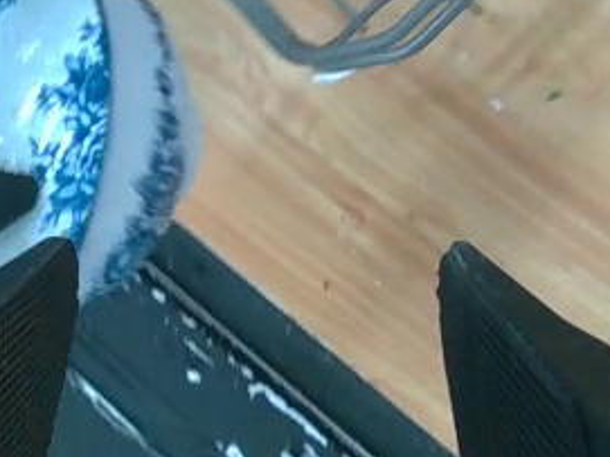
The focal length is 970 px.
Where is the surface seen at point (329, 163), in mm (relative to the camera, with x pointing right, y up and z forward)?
(12, 31, 457)

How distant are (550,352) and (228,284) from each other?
0.386 meters

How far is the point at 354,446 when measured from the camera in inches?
18.23

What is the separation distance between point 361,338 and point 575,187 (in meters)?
0.119

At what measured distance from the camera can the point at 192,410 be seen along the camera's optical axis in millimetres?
485

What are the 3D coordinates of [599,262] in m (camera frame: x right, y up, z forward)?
(0.126, -0.014, 0.421)

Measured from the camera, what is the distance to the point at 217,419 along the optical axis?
0.482 metres

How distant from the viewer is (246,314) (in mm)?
477

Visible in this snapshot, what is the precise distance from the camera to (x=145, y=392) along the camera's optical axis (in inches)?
19.40

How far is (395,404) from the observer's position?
1.487 ft

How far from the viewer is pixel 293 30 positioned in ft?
1.503

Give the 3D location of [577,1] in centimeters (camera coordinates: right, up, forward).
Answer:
(11.9, 9.9, 41.6)

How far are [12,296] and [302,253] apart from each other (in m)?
0.349

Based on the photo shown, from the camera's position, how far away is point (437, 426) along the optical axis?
0.448 metres

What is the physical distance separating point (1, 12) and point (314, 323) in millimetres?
221

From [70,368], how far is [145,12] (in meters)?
0.277

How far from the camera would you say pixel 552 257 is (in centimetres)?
42.7

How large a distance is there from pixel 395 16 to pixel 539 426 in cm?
37.1
